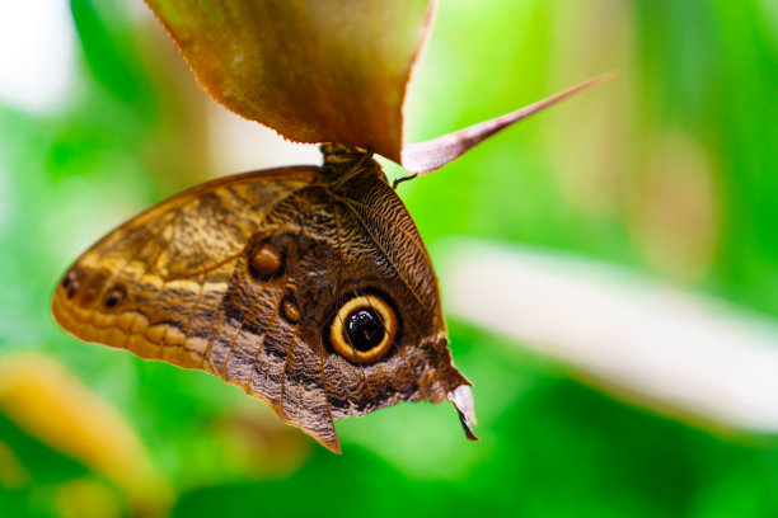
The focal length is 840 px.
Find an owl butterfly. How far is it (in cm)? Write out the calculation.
Position in the image: (277, 292)
Edge pixels: (75, 262), (441, 319)
Size in the image = sqrt((441 - 75)^2 + (319 - 262)^2) = 370 px
True size ≈ 8.0 cm
Distance from the camera = focal length * true size / size in the image = 840 * 8.0 / 370 = 18.2 cm
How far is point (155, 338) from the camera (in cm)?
18.7
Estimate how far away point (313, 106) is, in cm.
13.5
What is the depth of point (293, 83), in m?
0.134
